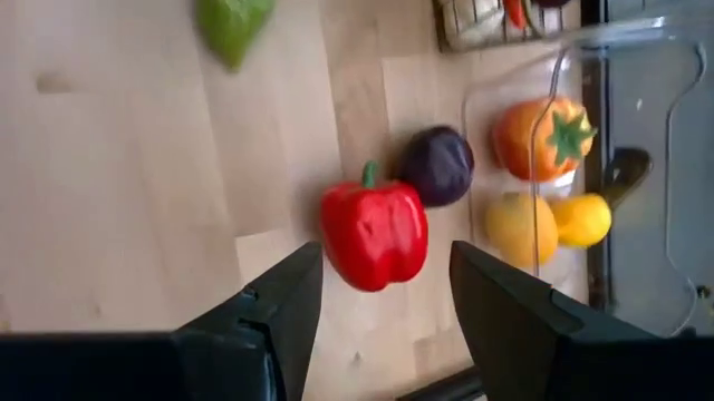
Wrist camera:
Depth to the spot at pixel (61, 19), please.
22.2 cm
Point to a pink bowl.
no pink bowl in view
